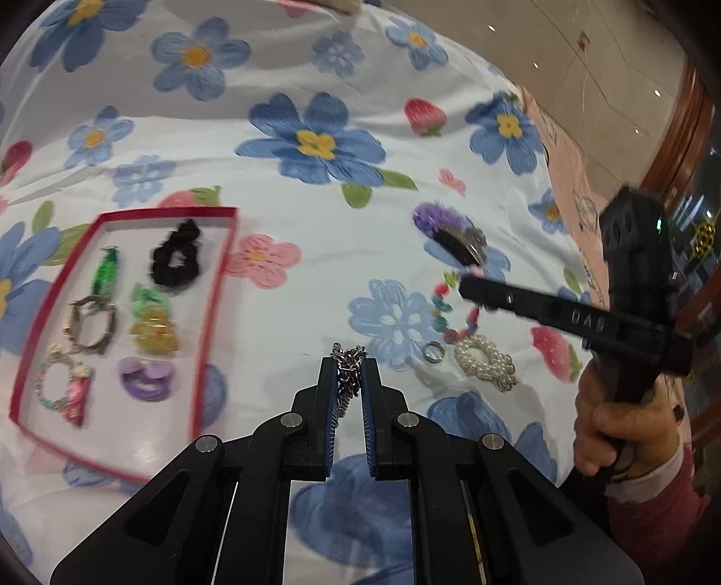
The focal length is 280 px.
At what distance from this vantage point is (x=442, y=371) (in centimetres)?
25.6

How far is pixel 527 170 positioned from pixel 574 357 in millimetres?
505

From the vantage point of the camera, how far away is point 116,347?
0.609 ft

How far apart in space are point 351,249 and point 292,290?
9.5cm

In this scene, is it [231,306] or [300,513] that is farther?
[231,306]

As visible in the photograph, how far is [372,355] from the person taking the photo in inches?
9.89

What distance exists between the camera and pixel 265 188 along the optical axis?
358 mm

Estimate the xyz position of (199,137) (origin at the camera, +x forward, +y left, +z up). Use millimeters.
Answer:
(372, 254, 274)

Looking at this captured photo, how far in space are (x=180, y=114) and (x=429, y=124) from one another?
0.533 meters

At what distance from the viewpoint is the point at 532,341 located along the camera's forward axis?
0.311 m

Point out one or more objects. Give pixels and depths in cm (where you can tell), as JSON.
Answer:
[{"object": "silver chain", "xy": [348, 360]}, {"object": "red-rimmed tray", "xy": [215, 288], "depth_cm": 22.5}, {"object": "colourful bead bracelet", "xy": [443, 307]}, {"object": "black scrunchie", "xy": [176, 257], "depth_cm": 25.1}, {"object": "purple scrunchie", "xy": [435, 216], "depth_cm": 40.5}, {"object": "small metal ring", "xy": [431, 351]}]

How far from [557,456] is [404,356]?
0.749ft

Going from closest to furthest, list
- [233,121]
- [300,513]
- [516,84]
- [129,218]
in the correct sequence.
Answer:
[300,513] → [129,218] → [233,121] → [516,84]

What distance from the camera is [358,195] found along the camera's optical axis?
1.321 ft

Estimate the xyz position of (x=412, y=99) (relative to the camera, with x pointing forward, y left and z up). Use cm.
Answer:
(51.4, -14.9, 45.6)

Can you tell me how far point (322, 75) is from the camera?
0.423 m

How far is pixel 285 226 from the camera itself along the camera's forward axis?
329 millimetres

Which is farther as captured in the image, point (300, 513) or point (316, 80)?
point (316, 80)
